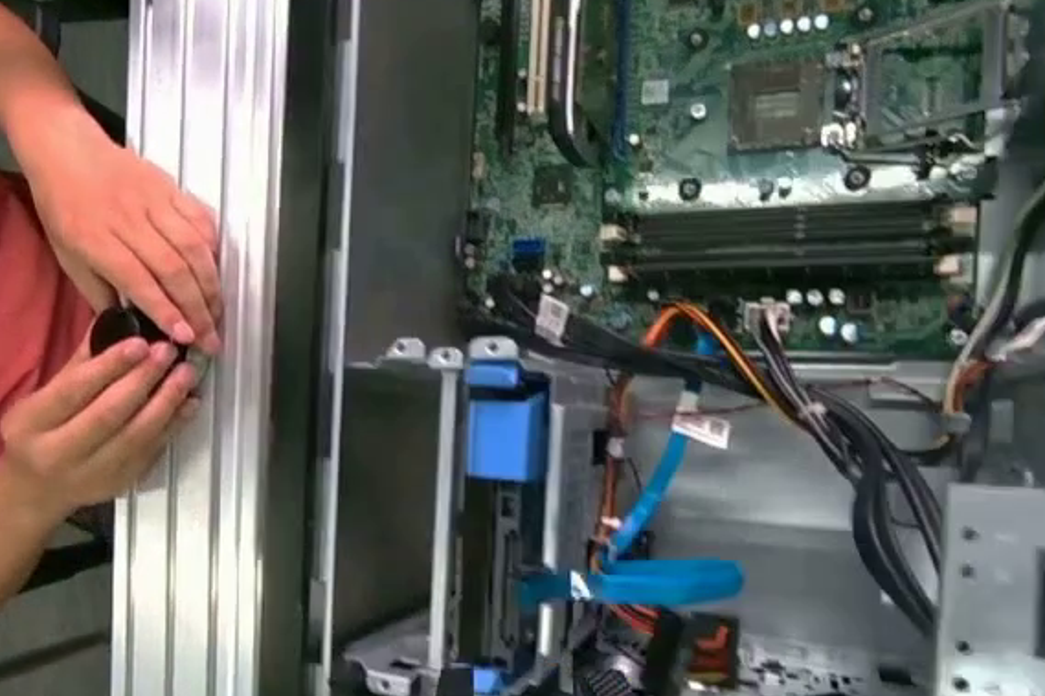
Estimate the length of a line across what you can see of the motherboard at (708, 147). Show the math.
Real size ≈ 25.0 cm
Endpoints: (476, 128), (990, 172)
Size in the image = sqrt((990 - 476)^2 + (172 - 128)^2) = 516 px
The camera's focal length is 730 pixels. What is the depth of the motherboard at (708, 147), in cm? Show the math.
Distance = focal length * real size / size in the image = 730 * 25.0 / 516 = 35.4 cm
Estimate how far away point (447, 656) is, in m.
0.264
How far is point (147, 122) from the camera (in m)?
0.539
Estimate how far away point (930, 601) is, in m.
0.228
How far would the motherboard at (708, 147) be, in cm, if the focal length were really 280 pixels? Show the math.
Distance = focal length * real size / size in the image = 280 * 25.0 / 516 = 13.6 cm
